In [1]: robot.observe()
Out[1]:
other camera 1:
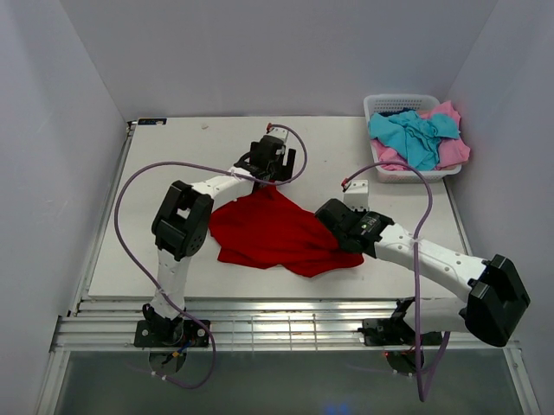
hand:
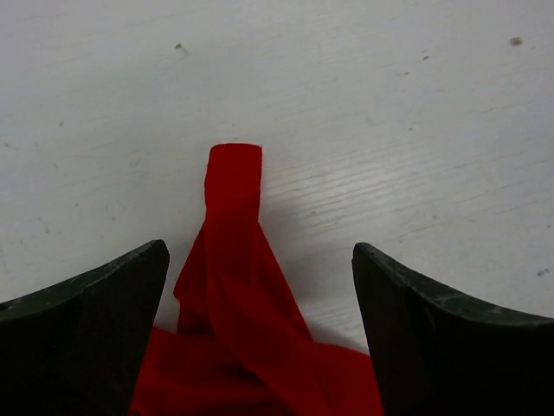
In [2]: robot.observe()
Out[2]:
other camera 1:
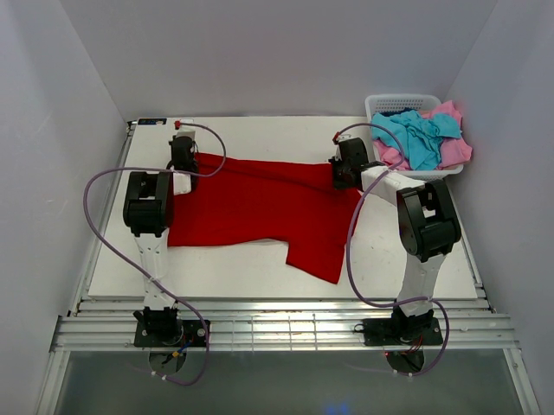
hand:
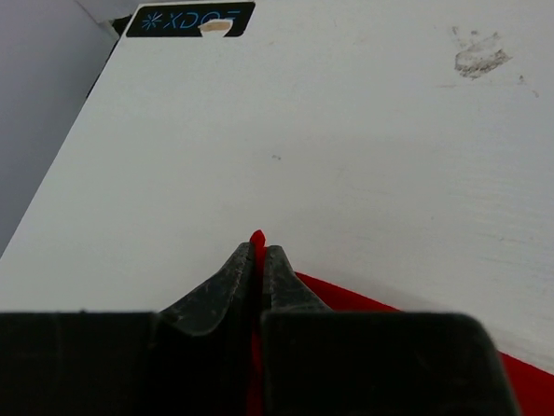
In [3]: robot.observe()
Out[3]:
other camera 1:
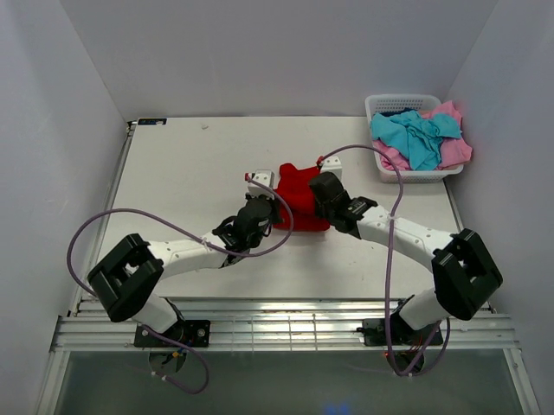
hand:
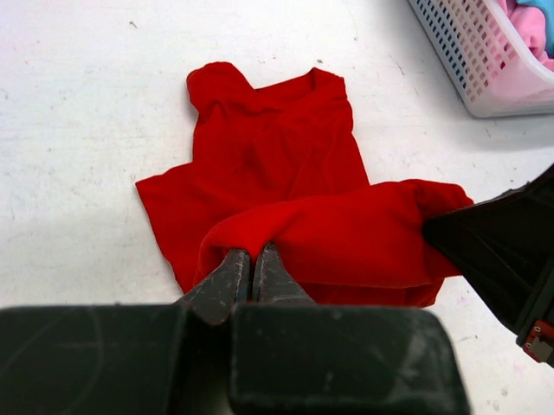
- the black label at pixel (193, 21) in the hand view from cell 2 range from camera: 284 mm
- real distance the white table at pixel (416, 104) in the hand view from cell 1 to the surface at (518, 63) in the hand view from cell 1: 68 mm
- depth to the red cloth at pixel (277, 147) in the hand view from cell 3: 316 mm
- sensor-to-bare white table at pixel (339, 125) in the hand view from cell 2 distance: 208 mm
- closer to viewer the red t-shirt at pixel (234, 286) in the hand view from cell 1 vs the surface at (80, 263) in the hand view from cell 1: the red t-shirt at pixel (234, 286) in the hand view from cell 1
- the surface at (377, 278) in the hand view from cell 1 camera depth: 115 mm
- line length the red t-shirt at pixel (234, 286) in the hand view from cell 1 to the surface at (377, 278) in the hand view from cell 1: 83 mm
